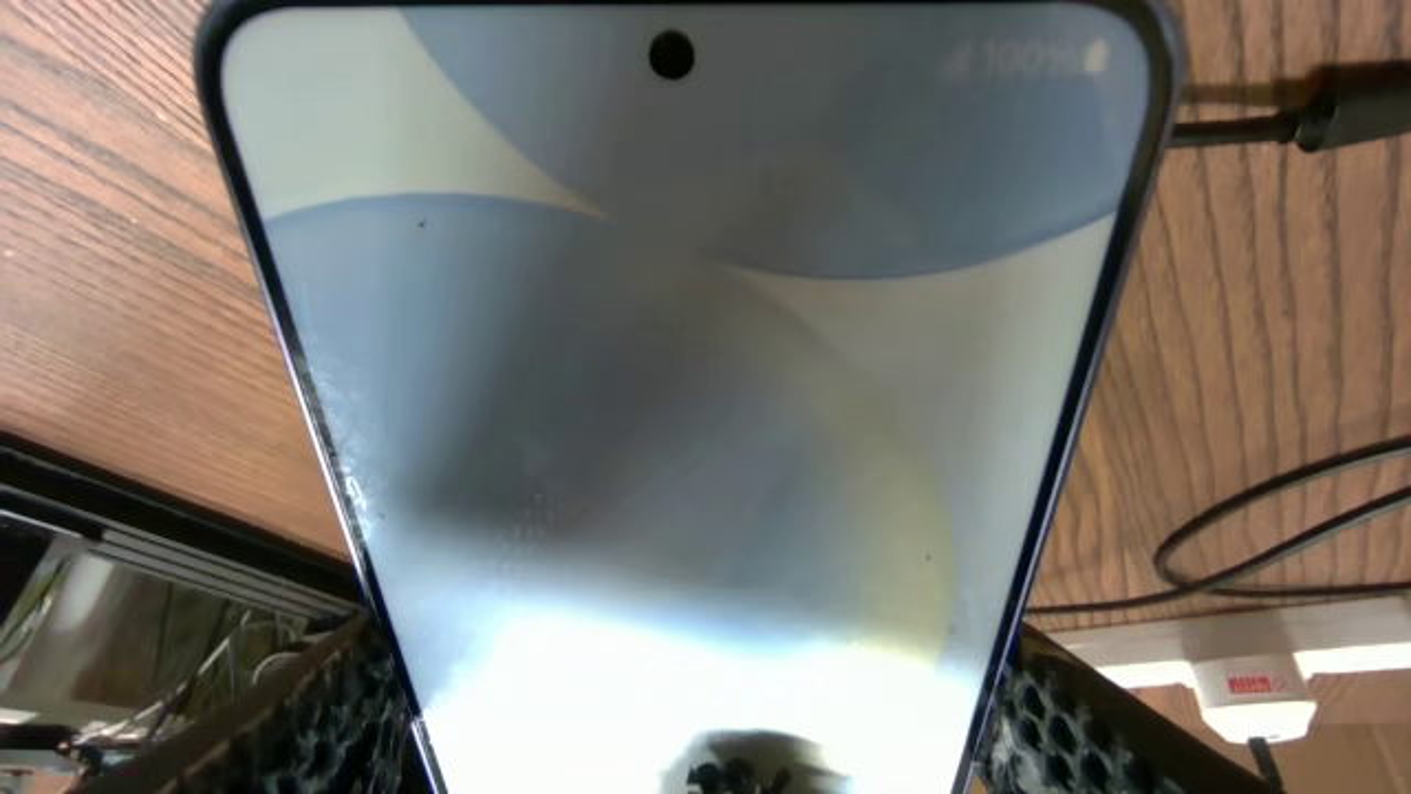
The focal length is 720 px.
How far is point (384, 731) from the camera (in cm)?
8.5
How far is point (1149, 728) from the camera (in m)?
0.07
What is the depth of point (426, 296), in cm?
6.4
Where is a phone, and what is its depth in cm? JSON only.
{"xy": [688, 250], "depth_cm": 6.1}
